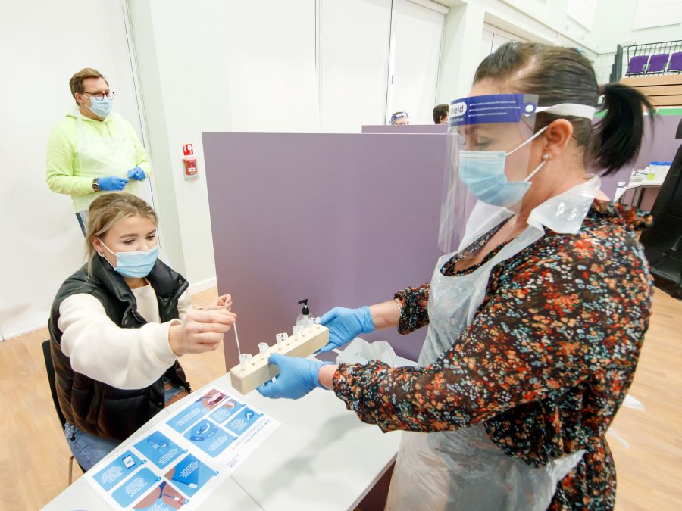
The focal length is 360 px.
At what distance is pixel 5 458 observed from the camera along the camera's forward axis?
154 centimetres

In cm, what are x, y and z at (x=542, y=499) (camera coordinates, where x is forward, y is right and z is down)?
(69, 39, 47)

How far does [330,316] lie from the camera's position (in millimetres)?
1095

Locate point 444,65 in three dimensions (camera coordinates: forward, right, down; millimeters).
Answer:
(4931, 1413, -2598)

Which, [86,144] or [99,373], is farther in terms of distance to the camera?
[86,144]

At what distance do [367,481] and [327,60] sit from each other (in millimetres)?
3640

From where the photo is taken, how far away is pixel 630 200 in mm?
4438

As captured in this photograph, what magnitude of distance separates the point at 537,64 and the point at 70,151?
2.35m

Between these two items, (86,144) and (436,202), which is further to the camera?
(86,144)

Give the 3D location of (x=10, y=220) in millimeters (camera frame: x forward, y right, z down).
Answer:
(2259, -2058, -217)

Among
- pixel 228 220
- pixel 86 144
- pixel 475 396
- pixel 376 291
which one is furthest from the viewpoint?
pixel 86 144

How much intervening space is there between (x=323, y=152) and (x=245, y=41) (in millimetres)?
2301

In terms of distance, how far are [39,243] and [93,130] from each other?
2.97 feet

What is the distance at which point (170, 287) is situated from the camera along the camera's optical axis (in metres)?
1.22

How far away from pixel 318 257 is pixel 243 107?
7.41ft

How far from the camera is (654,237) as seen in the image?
11.1ft

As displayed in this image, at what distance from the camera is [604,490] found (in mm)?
698

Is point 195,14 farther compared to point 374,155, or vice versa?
point 195,14

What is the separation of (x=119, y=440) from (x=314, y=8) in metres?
3.56

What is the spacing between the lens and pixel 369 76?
13.2 ft

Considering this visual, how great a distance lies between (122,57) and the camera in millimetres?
2509

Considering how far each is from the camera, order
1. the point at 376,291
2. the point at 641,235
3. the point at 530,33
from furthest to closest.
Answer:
the point at 530,33 → the point at 641,235 → the point at 376,291

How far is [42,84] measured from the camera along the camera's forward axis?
2.21 m
